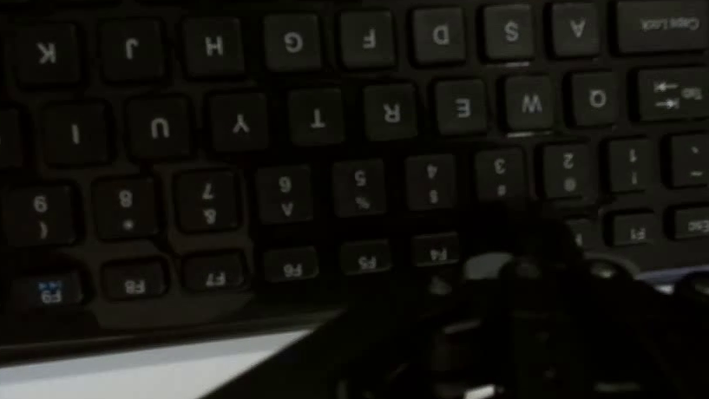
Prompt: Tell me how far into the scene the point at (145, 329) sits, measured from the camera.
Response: Approximately 16.5 centimeters

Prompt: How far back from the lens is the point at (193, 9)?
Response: Approximately 15.8 centimeters

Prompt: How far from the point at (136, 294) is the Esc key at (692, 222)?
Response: Approximately 15.1 centimeters

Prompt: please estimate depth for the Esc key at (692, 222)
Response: Approximately 17.4 centimeters

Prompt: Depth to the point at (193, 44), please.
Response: Approximately 15.8 centimeters

